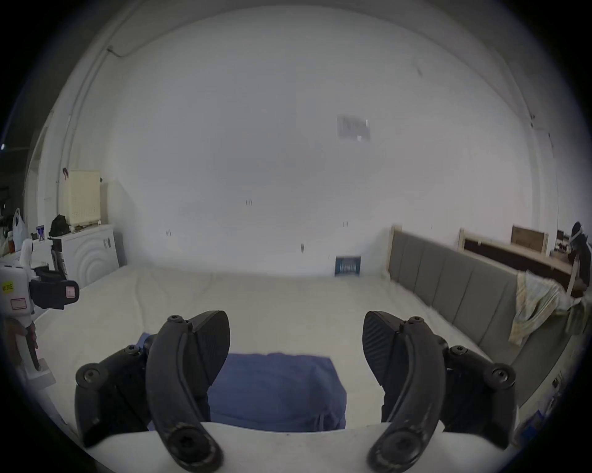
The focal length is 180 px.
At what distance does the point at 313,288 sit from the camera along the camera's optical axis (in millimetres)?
928

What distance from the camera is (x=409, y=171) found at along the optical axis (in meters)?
1.03

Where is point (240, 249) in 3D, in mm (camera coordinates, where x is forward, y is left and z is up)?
(1108, 366, -85)

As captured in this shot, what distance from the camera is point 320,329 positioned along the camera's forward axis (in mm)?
589

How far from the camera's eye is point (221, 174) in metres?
1.02

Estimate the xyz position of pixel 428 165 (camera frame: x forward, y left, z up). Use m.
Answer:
(1.020, -1.015, 0.545)

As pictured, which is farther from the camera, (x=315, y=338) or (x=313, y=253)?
(x=313, y=253)

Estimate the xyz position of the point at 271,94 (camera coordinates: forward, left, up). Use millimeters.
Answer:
(912, 161, 953)

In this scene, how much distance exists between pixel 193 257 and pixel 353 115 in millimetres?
1481

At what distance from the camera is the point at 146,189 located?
1012 millimetres

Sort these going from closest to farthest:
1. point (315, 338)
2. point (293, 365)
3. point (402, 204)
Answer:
point (293, 365)
point (315, 338)
point (402, 204)

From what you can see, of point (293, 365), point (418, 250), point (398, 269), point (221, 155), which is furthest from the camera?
point (221, 155)

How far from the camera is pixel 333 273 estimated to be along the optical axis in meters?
1.15

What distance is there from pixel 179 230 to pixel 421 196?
5.831 feet

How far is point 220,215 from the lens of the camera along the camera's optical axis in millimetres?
1066

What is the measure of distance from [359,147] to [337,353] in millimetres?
1130

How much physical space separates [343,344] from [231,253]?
882 millimetres

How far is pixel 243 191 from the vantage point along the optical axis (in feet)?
3.42

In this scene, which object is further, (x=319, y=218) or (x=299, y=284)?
(x=319, y=218)

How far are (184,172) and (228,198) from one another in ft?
1.31

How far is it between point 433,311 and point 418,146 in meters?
1.14

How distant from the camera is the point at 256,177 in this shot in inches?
40.50

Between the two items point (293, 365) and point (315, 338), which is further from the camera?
point (315, 338)
